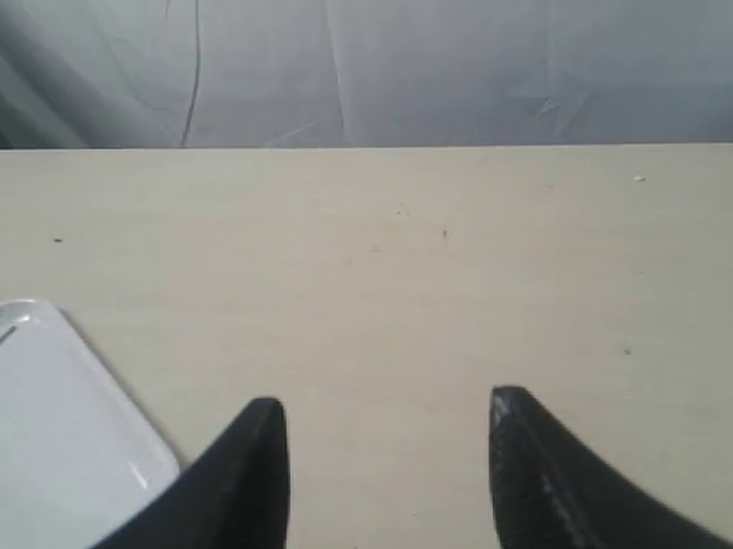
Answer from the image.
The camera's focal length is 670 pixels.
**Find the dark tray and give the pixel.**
Not in this picture

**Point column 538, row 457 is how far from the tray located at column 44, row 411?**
37 cm

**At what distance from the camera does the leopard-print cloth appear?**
Not in frame

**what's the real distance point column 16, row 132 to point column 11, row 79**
9 cm

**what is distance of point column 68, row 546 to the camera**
32 cm

